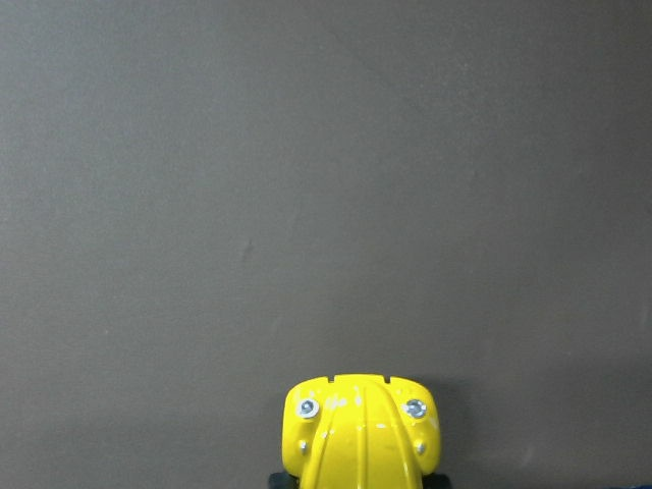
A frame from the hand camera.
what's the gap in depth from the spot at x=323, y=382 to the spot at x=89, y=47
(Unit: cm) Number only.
3.5

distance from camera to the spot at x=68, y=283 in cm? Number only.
17.9

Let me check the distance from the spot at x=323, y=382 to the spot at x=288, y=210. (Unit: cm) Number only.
6.7

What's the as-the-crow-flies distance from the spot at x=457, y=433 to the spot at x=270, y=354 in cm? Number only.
7.8

